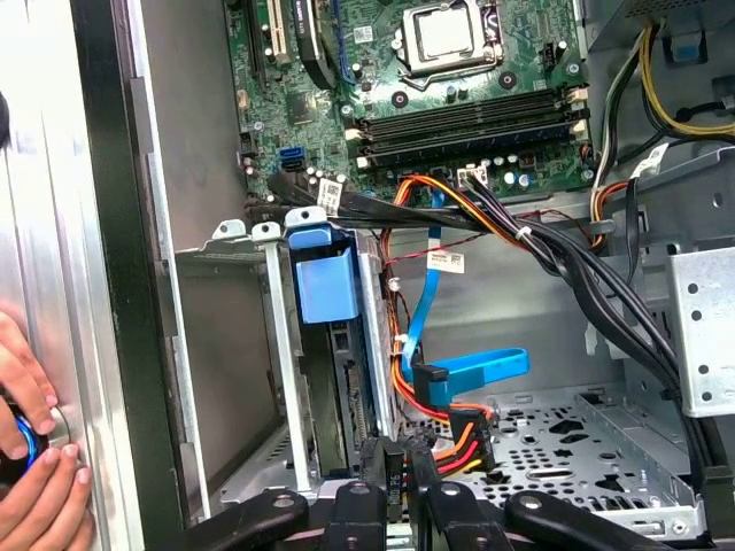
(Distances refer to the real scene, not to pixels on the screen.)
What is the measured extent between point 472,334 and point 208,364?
18.7cm

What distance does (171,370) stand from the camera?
18.5cm

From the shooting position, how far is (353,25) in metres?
0.33

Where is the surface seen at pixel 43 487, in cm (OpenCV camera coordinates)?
(-25.2, 16.1, 35.2)

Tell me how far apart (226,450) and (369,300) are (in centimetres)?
12.3

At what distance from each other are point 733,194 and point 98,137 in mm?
254

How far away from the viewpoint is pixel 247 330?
0.31 m

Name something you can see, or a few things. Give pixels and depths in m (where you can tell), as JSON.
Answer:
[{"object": "blue data cable", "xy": [477, 370]}, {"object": "disk", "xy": [342, 392], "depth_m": 0.193}]

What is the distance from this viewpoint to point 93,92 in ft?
0.59

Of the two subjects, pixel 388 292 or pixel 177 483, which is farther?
pixel 388 292

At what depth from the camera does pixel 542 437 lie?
0.27 metres

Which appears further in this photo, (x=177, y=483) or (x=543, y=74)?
(x=543, y=74)

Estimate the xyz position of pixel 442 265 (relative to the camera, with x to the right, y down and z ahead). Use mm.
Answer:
(47, -10, 280)

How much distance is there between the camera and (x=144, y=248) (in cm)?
18.1

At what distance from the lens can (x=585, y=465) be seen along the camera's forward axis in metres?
0.23

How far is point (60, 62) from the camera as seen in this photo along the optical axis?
374 millimetres

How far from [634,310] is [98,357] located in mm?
389
